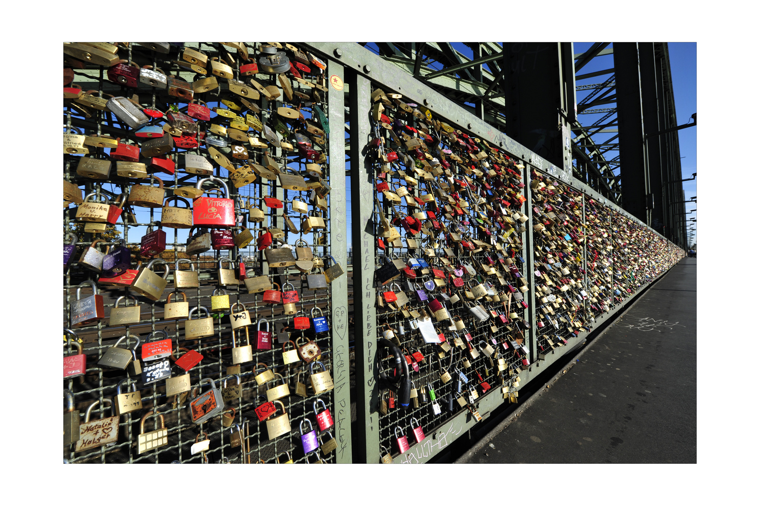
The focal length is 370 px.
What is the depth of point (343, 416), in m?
0.760
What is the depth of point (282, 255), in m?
0.662
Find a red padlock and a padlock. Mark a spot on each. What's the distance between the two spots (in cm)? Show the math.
Red padlock: pixel (213, 207), depth ~ 58.4 cm
Padlock: pixel (70, 420), depth ~ 51.1 cm
Offset in the image plane ~ 34.4 cm
Depth offset = 58.4 - 51.1 = 7.3 cm
Straight-line distance = sqrt(offset in the image plane**2 + depth offset**2) = sqrt(34.4**2 + 7.3**2) = 35.2 cm
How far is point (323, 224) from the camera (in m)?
0.725
